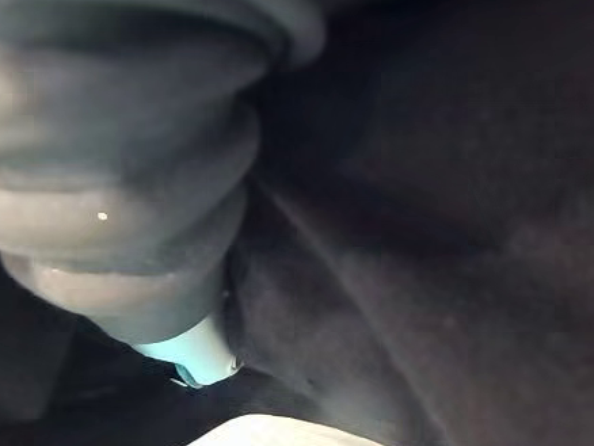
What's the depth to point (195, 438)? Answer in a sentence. The camera sees point (195, 438) at a depth of 0.122 metres.
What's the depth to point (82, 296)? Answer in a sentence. The camera sees point (82, 296) at a depth of 0.062 metres.
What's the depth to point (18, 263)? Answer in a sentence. The camera sees point (18, 263) at a depth of 0.061 metres.
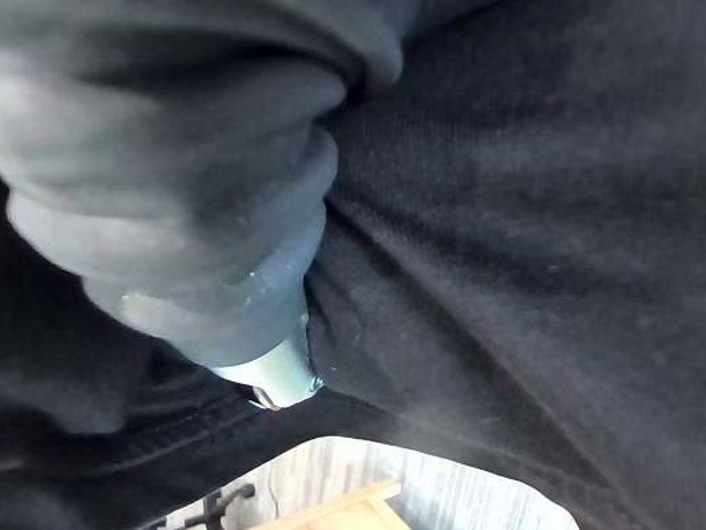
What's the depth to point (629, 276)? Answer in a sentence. The camera sees point (629, 276) at a depth of 0.071 metres.
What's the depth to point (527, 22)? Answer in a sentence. The camera sees point (527, 22) at a depth of 0.065 metres.
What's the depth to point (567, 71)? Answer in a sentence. The camera sees point (567, 71) at a depth of 0.066 metres.
